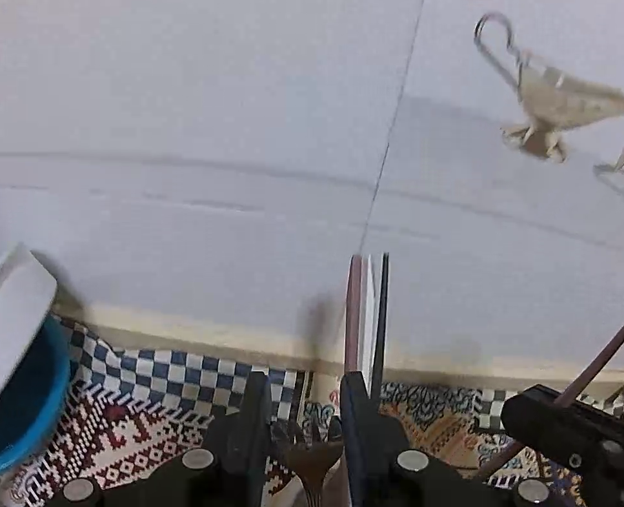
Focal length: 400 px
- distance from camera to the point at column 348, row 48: 20.3 cm.
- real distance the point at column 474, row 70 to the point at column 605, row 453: 20.7 cm.
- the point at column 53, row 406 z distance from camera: 23.8 cm.
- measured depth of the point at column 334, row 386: 34.5 cm.
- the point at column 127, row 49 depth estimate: 20.1 cm.
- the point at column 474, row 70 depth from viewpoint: 20.4 cm.
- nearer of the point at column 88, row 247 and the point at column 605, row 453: The point at column 605, row 453.
